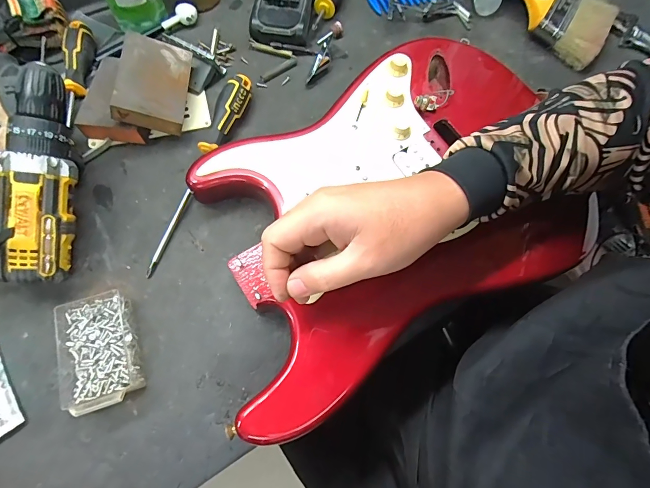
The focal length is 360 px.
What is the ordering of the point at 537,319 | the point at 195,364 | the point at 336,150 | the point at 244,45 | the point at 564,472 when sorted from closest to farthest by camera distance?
the point at 564,472 < the point at 537,319 < the point at 195,364 < the point at 336,150 < the point at 244,45

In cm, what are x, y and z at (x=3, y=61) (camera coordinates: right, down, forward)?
(-36.0, -20.4, 39.8)

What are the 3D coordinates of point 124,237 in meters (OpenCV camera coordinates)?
(-0.213, -0.006, 0.376)

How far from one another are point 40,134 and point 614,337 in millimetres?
492

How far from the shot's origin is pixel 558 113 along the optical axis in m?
0.296

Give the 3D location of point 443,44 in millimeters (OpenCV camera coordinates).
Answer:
(143, -240, 429)

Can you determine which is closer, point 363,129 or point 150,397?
point 150,397

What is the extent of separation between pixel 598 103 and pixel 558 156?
68 mm

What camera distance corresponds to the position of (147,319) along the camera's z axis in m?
0.346

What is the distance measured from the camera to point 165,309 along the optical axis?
0.350 meters

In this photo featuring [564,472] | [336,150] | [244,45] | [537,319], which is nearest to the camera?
[564,472]

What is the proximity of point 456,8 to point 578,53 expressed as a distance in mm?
174

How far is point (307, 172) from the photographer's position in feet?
1.171

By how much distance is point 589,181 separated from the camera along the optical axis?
32.0 cm

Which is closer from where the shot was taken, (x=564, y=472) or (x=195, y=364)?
(x=564, y=472)

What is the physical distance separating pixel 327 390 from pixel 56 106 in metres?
0.345

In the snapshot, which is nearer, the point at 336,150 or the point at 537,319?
the point at 537,319

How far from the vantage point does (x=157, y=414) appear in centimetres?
31.8

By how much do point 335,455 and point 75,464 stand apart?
29.8 cm

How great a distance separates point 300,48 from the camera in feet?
1.537

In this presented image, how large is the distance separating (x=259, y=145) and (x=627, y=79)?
33.9cm

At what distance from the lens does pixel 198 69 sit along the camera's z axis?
44.0cm

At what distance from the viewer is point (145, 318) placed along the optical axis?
34.6cm
